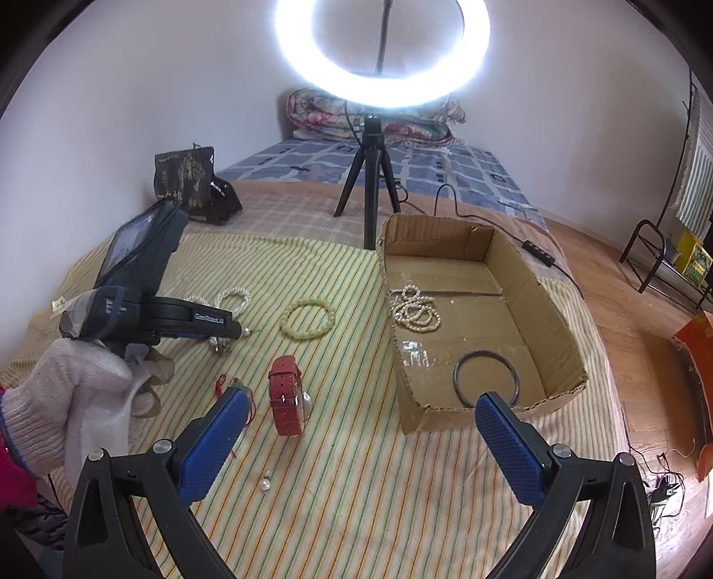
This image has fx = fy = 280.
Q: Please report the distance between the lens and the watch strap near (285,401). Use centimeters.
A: 17.7 cm
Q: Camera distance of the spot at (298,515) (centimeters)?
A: 15.9 cm
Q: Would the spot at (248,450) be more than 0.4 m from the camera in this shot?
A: No
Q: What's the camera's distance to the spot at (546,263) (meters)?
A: 0.407 m
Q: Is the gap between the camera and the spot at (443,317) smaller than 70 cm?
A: Yes
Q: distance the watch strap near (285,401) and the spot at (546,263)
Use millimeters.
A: 476 mm
